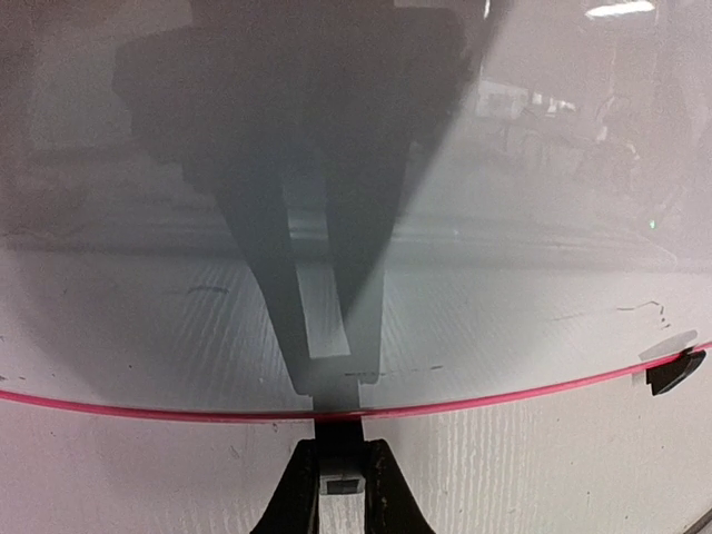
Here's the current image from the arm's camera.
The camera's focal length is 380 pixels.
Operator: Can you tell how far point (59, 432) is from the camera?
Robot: around 9.9 cm
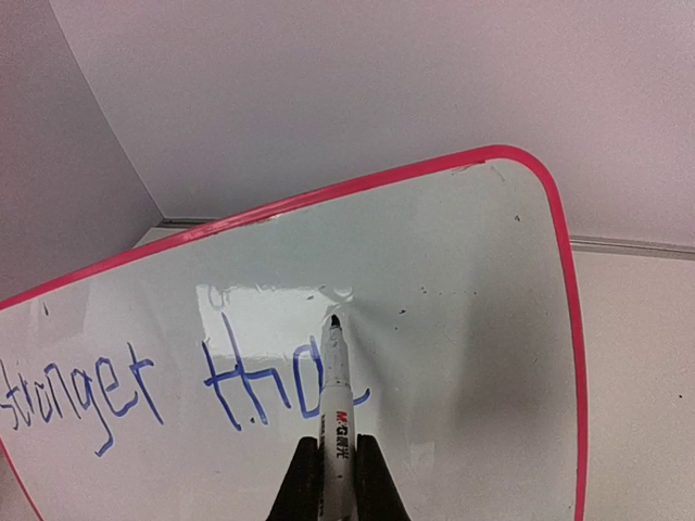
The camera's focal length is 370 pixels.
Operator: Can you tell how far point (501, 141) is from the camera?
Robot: around 40.7 cm
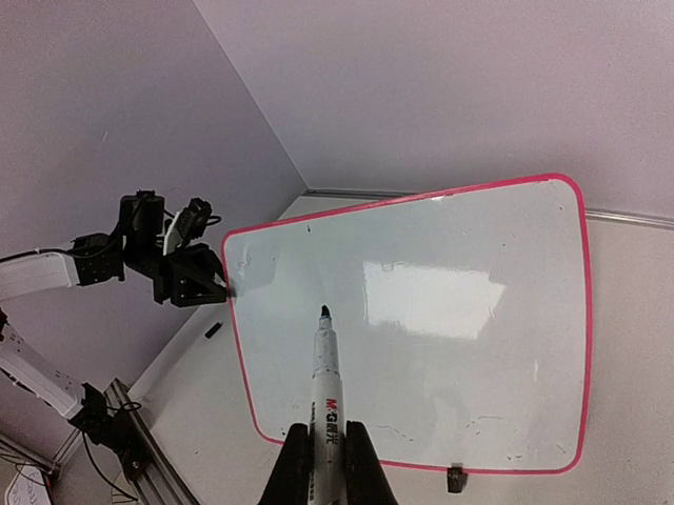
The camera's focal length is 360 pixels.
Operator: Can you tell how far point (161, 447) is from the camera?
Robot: around 57.1 cm
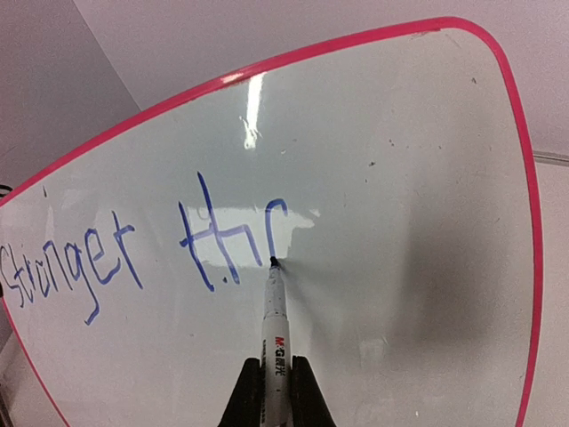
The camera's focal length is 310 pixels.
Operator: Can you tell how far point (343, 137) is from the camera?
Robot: around 12.3 cm
